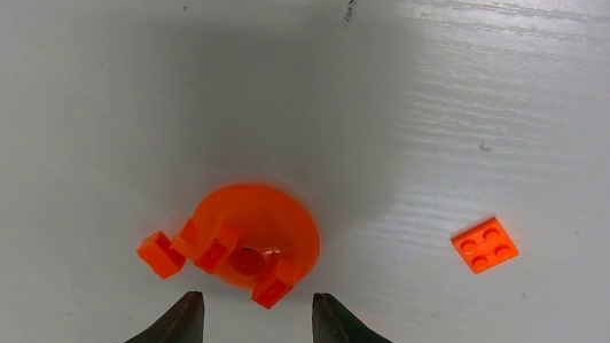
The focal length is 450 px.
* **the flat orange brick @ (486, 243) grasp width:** 1.6 centimeters
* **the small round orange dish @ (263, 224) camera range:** 15.1 centimeters
